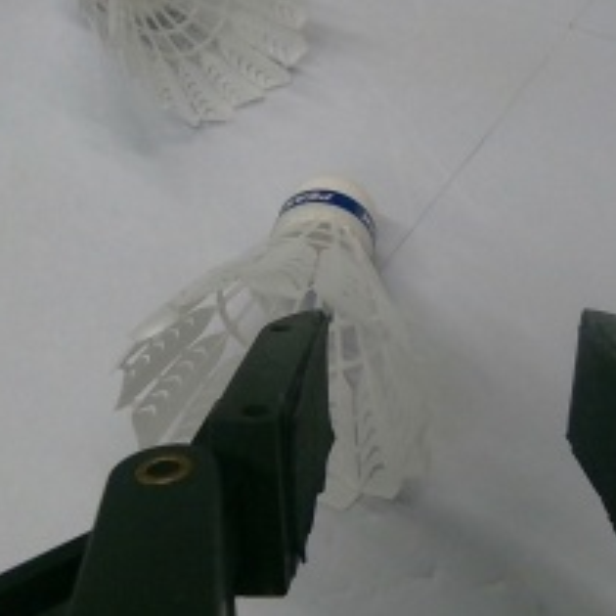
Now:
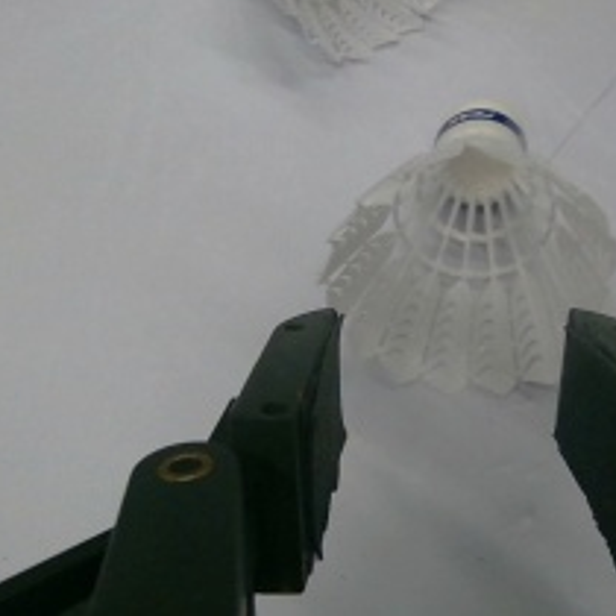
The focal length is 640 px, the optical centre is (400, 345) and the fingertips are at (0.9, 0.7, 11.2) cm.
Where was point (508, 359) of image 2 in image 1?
[351, 466]
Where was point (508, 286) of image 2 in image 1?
[354, 381]
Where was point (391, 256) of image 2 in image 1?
[222, 357]
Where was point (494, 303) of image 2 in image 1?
[338, 401]
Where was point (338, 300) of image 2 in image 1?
[154, 418]
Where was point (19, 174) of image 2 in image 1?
out of view
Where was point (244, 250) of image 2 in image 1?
[84, 346]
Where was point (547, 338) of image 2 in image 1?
[388, 442]
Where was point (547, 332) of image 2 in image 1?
[387, 436]
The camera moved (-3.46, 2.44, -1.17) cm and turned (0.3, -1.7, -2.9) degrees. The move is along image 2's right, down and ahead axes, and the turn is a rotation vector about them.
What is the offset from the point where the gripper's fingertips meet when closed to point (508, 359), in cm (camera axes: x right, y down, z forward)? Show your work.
Match in image 1: (351, 466)
Lens distortion: small
With the camera's turn undone = (351, 466) rotated by (-0.3, 1.7, 2.9) degrees = (364, 467)
Disparity in x = 364 - 508 = -144 px
Pixels from centre = 364 - 400 = -36 px
Depth = (focal length × move right - pixels from centre × move ahead) / disparity = (640 × (-3.46) - (-36) × (-1.17)) / (-144) = (-2214.4 - 42.12) / (-144) = -2256.52 / (-144) = 15.7 cm
Right of the camera = (x - centre x) × depth / focal length = (508 - 400) × 15.7 / 640 = 2.6 cm
Down from the camera = (y - centre y) × depth / focal length = (359 - 345) × 15.7 / 640 = 0.3 cm
From the fingertips = (right, down, depth) - fingertips = (2.6, 0.3, 15.7) - (0.9, 0.7, 11.2) = (1.7, -0.4, 4.5) cm
Would closing now pinch that exact spot? no
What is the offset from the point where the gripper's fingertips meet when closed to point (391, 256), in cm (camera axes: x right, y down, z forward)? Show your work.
Match in image 1: (222, 357)
Lens distortion: small
With the camera's turn undone = (222, 357) rotated by (-0.3, 1.7, 2.9) degrees = (242, 352)
Disparity in x = 242 - 391 = -149 px
Pixels from centre = 242 - 400 = -158 px
Depth = (focal length × move right - pixels from centre × move ahead) / disparity = (640 × (-3.46) - (-158) × (-1.17)) / (-149) = (-2214.4 - 184.86) / (-149) = -2399.26 / (-149) = 16.1 cm
Right of the camera = (x - centre x) × depth / focal length = (391 - 400) × 16.1 / 640 = -0.2 cm
Down from the camera = (y - centre y) × depth / focal length = (256 - 345) × 16.1 / 640 = -2.2 cm
From the fingertips = (right, down, depth) - fingertips = (-0.2, -2.2, 16.1) - (0.9, 0.7, 11.2) = (-1.1, -2.9, 4.9) cm
Would closing now pinch that exact spot? no
